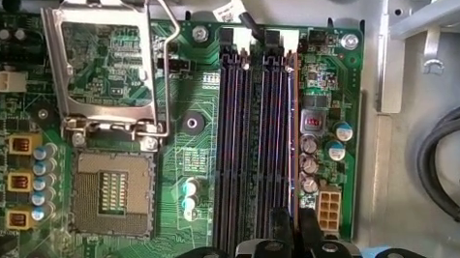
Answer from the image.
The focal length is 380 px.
If the photo were read like a map with north at the top, which of the CPU socket at (111, 194) or the ram at (292, 137) would be further north?
1: the ram 2: the CPU socket
=> 1
A guess about which side of the ram at (292, 137) the CPU socket at (111, 194) is on turned out correct. Which side was guessed, right or left?
1: right 2: left
=> 2
To get the ram at (292, 137) sliding toward the CPU socket at (111, 194), which side of it do I hit, right or left, camera view?
1: right 2: left
=> 1
